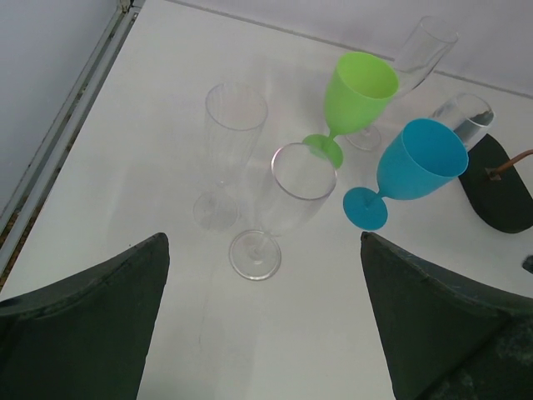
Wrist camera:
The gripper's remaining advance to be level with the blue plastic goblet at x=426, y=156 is 8.7 inches.
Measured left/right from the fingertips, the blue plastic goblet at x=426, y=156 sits 8.0 inches right.
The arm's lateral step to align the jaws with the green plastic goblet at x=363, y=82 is 5.2 inches right.
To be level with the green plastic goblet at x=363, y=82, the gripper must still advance 12.6 inches.
